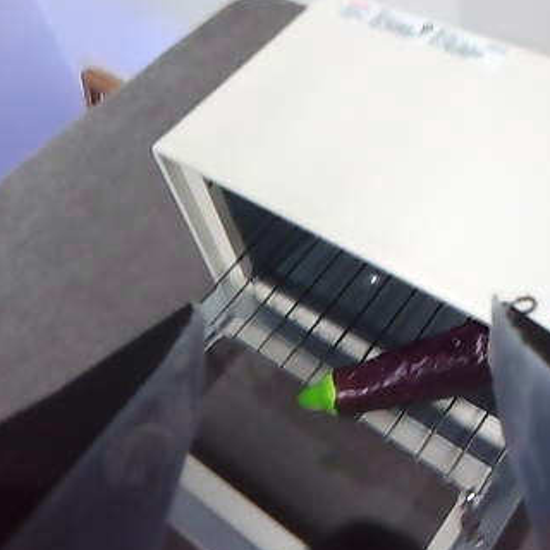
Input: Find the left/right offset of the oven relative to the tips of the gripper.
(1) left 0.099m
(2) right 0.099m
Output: 2
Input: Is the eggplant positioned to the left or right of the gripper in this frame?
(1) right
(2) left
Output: 1
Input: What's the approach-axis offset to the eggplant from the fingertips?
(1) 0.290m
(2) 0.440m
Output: 1
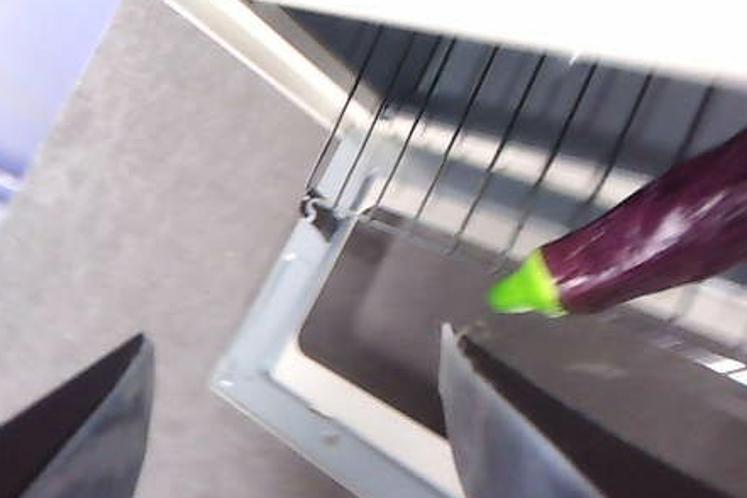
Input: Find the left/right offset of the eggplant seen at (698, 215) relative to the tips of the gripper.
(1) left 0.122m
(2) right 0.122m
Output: 2
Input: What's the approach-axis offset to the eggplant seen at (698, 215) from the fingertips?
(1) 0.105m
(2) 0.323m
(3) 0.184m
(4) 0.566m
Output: 1
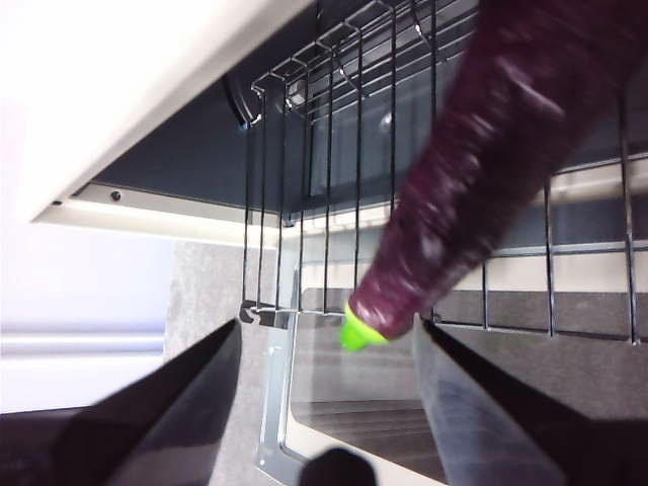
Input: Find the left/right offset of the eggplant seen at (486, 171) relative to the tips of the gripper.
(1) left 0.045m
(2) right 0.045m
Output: 2
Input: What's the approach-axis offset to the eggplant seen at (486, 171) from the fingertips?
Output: 0.015m
